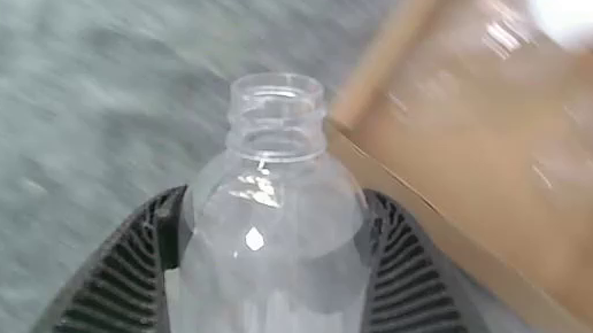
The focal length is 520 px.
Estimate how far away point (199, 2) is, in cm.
29.4
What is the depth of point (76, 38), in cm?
27.7
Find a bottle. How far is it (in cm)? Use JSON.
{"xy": [275, 239], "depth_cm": 11.5}
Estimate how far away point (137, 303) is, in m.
0.093
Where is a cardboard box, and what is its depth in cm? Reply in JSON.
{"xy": [574, 270], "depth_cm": 31.2}
